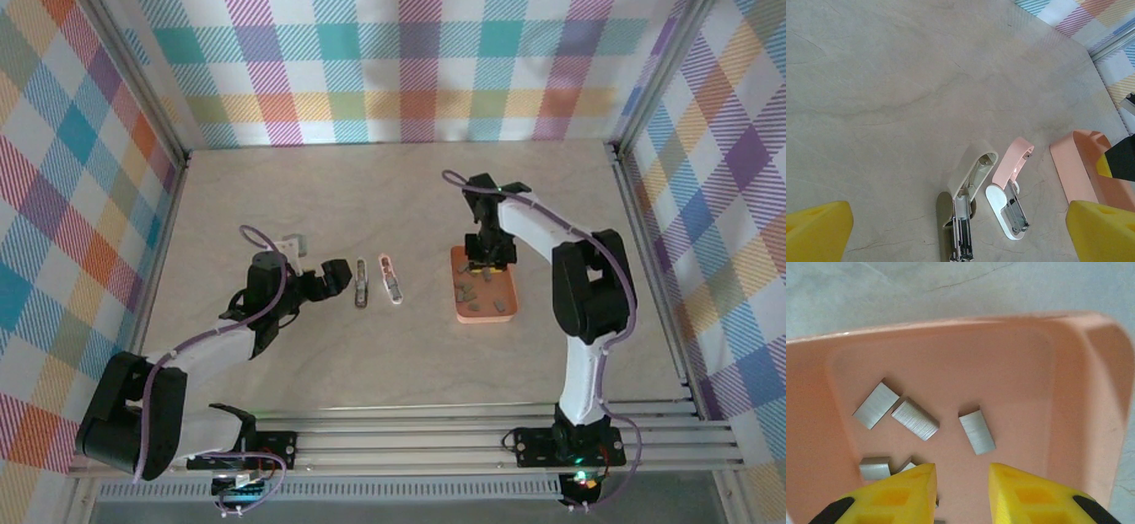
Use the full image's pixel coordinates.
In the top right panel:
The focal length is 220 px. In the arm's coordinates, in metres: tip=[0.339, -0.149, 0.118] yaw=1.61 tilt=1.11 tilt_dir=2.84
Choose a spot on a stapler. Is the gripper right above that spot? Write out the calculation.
Stapler: pixel (1006, 199)
Going straight down, the gripper lands at: (884, 234)
Gap right in the picture ~ 0.108 m
Gap up in the picture ~ 0.036 m
Picture right, in the arm's axes = (cos(yaw), sin(yaw)) = (cos(1.61), sin(1.61)) = (-0.039, 0.999)
Picture up, in the arm's axes = (-sin(yaw), cos(yaw)) = (-0.999, -0.039)
Move = gap right * picture right + gap up * picture up = 0.108 * (-0.039, 0.999) + 0.036 * (-0.999, -0.039) = (-0.040, 0.106) m
New position = tip + move = (0.339, -0.149) + (-0.040, 0.106) = (0.299, -0.043) m
Length of the move = sqrt((-0.040)**2 + 0.106**2) = 0.113 m
Lined up (within 0.02 m)? 0.113 >= 0.02, so no
